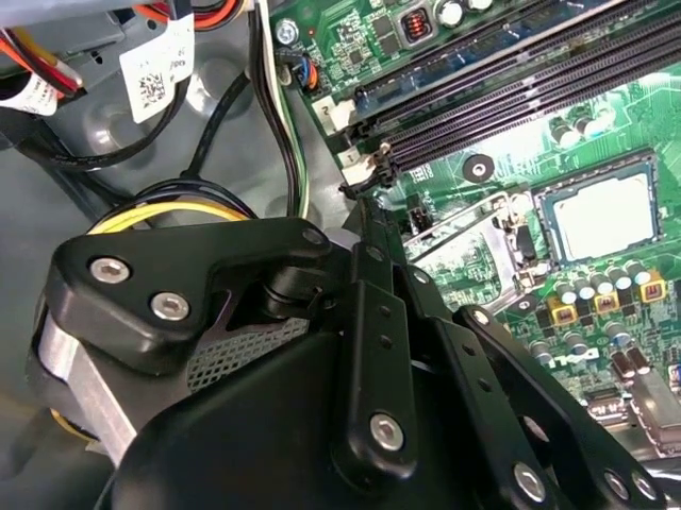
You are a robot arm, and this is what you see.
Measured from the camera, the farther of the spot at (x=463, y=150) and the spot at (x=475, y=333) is the spot at (x=463, y=150).
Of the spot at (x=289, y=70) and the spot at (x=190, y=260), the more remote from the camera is the spot at (x=289, y=70).
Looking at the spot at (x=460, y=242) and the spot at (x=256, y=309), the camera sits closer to the spot at (x=256, y=309).
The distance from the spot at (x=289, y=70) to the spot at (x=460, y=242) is 0.098 m.
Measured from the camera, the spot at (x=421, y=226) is 0.170 m away.
